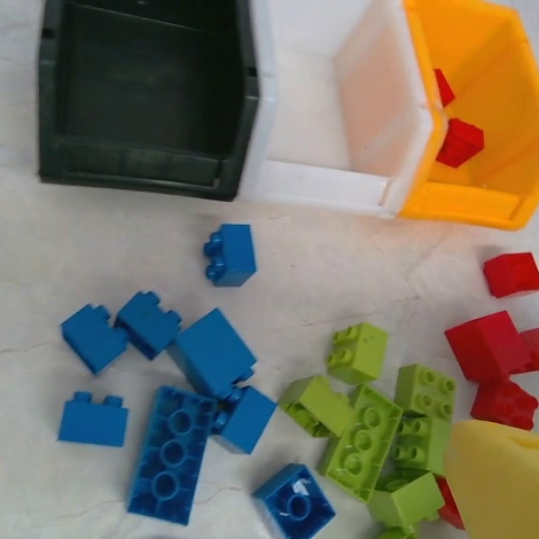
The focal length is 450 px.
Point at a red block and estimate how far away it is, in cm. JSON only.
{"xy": [466, 138], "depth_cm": 37.2}
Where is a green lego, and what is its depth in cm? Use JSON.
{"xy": [353, 458], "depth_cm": 27.2}
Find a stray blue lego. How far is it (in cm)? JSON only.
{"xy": [180, 423], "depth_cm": 24.3}
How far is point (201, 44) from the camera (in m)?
0.356
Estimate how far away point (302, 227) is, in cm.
33.1
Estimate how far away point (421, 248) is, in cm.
35.7
